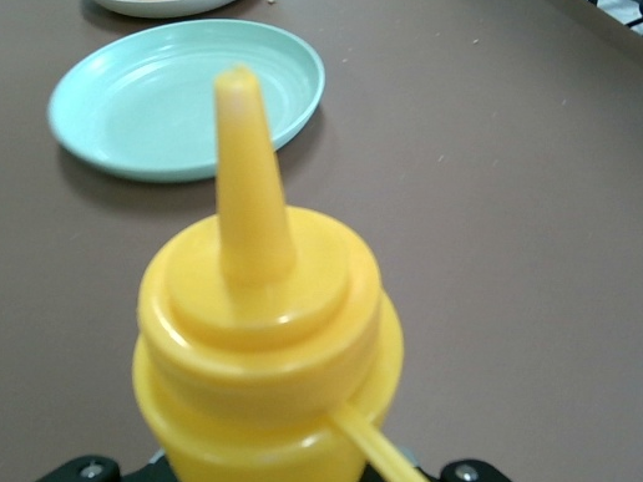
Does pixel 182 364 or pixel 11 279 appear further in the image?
pixel 11 279

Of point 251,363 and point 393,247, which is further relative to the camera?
point 393,247

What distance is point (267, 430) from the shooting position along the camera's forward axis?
77 mm

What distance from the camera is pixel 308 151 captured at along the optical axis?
0.347 meters

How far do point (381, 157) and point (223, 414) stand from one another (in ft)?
0.931

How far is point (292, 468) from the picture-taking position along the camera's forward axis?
0.256 ft

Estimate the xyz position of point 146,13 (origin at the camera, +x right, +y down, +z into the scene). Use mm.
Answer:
(-168, -219, 466)

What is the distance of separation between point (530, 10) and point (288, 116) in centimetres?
30.0

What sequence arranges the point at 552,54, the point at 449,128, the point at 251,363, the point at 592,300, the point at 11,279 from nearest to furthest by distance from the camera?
1. the point at 251,363
2. the point at 592,300
3. the point at 11,279
4. the point at 449,128
5. the point at 552,54

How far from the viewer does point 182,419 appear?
7.9cm

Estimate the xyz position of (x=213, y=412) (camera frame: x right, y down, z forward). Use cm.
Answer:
(-1.7, 2.7, 7.6)

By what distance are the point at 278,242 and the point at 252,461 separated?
1.40 inches

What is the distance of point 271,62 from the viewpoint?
0.403m

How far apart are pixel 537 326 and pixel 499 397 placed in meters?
0.048

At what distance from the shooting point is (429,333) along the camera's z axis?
0.248 m

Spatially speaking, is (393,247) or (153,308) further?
(393,247)

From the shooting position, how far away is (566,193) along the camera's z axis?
0.312m

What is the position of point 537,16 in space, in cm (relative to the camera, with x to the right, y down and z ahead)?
(21.3, -22.1, 47.3)

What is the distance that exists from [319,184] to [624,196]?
0.653 feet

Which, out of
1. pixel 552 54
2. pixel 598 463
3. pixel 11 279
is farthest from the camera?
pixel 552 54

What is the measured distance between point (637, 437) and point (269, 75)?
34.2cm

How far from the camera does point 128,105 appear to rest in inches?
14.95

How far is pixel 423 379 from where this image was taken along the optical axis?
0.762 ft
